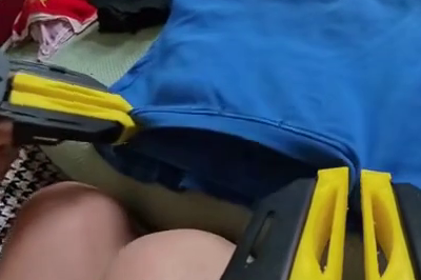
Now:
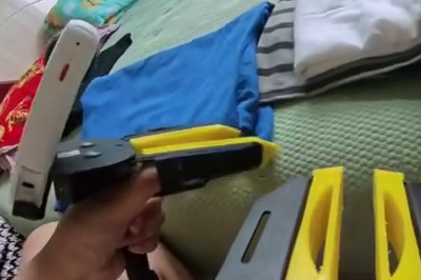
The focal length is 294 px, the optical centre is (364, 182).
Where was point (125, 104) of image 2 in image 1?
[247, 29]
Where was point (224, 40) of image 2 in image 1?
out of view
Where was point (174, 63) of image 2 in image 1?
[339, 6]
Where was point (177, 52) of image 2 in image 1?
out of view
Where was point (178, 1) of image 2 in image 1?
out of view
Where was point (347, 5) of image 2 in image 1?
out of view
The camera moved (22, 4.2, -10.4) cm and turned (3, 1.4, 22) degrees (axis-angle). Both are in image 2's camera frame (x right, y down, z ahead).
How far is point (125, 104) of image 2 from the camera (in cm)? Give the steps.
Match in image 1: (247, 29)
Lens distortion: too large to triangulate
Estimated depth: about 40.2 cm
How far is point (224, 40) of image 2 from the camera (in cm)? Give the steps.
Match in image 1: out of view, so can't triangulate
Estimated depth: about 41.0 cm
